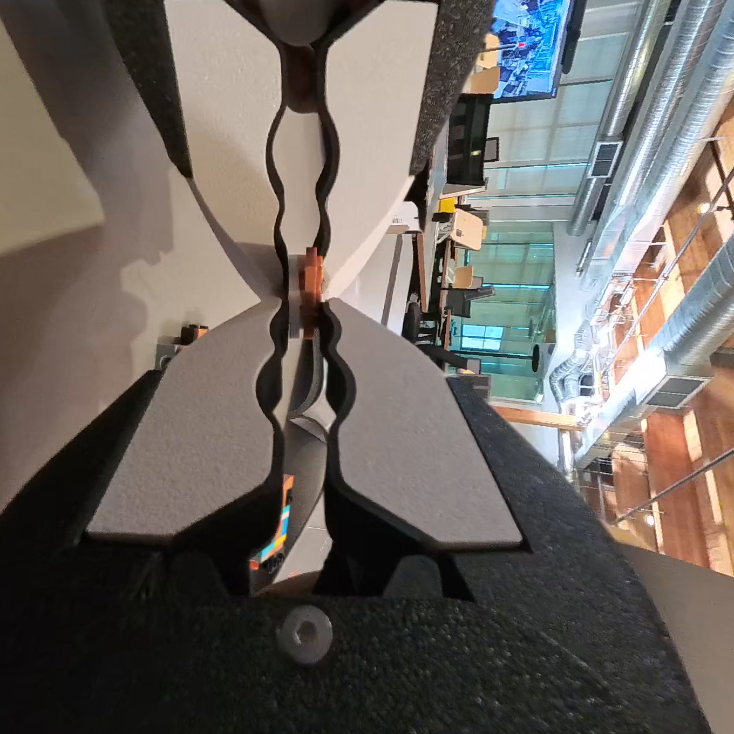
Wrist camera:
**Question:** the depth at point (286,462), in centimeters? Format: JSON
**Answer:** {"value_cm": 33.3}

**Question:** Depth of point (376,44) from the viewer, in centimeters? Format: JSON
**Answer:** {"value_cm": 10.3}

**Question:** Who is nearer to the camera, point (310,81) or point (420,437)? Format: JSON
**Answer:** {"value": "point (420,437)"}

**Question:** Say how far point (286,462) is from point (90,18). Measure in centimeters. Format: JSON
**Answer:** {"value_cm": 28.2}

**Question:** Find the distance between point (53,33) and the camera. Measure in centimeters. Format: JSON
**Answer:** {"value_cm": 11.1}

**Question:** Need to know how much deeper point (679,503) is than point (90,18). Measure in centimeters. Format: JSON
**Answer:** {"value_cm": 529.1}

